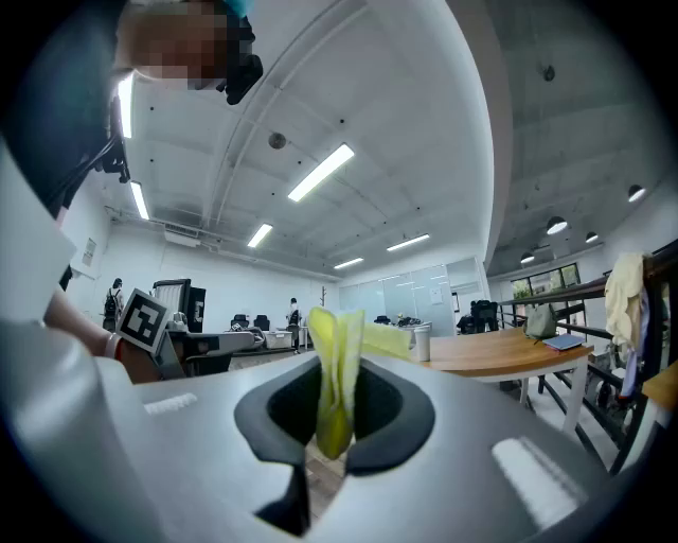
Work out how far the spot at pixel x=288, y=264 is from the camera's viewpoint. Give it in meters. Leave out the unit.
5.61
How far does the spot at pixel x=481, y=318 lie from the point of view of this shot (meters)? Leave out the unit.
2.37
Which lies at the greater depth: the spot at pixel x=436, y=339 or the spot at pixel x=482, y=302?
spot at pixel x=482, y=302
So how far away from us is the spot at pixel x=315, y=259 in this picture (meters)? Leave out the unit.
5.95
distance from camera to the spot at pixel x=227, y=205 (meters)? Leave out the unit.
3.28
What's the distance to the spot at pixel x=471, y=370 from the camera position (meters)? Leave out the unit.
0.48
